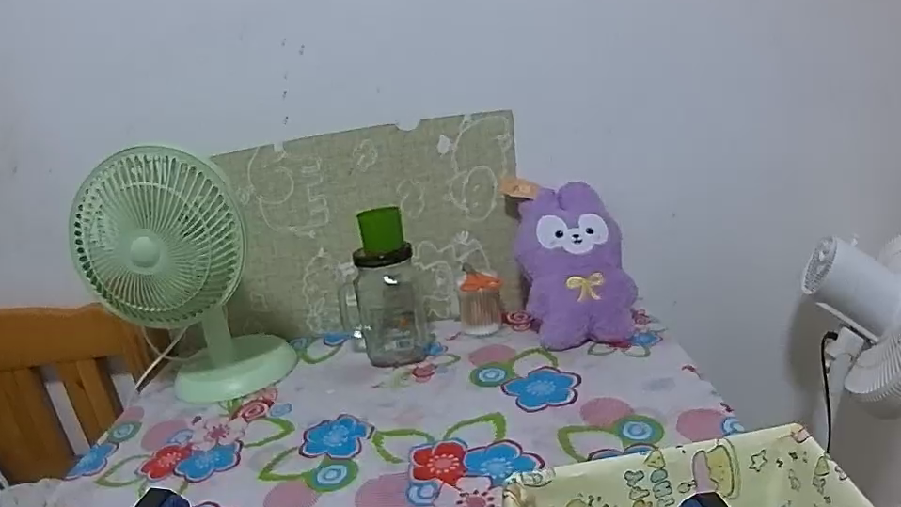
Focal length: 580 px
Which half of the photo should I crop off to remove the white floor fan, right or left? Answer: Right
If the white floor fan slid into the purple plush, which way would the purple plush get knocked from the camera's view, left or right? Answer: Left
